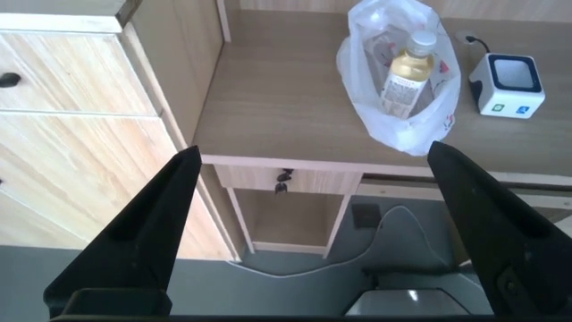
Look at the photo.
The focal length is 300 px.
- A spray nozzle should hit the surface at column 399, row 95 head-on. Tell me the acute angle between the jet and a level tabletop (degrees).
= 1
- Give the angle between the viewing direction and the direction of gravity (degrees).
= 34
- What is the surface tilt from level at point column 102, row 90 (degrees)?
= 89
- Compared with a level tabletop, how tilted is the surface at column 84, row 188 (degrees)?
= 89
